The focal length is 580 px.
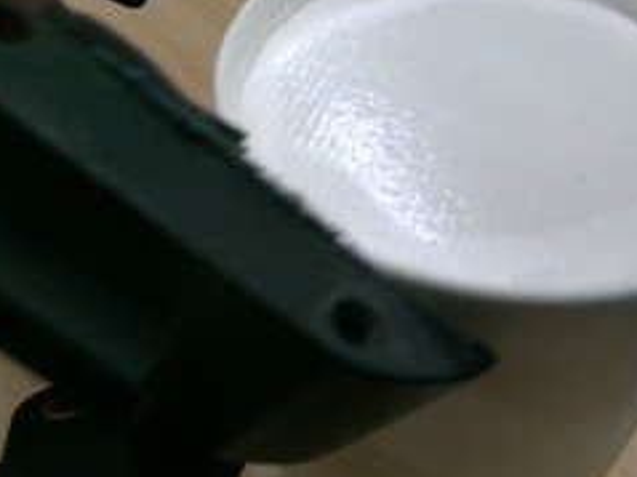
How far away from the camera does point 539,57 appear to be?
0.206 feet

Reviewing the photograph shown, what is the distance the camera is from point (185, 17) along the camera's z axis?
1.048 feet

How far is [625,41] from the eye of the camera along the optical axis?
6.2 centimetres

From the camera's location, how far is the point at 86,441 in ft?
0.200

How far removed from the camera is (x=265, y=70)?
65 millimetres

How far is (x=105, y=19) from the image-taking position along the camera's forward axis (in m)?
0.307

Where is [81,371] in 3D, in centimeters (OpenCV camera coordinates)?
(-1.8, 1.0, 4.7)

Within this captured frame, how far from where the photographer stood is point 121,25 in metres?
0.305

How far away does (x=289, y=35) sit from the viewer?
69 mm

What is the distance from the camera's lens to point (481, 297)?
4.4cm
